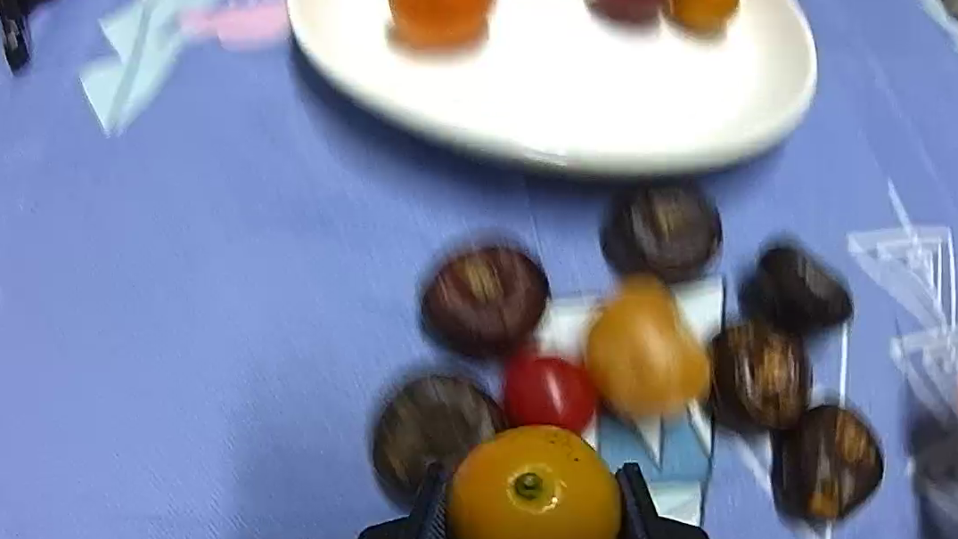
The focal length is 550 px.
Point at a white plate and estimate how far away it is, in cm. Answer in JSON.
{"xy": [560, 86], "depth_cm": 21.5}
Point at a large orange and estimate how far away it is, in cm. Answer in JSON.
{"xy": [536, 509], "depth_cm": 9.4}
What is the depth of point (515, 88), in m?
0.21
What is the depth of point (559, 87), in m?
0.21
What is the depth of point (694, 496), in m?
0.17
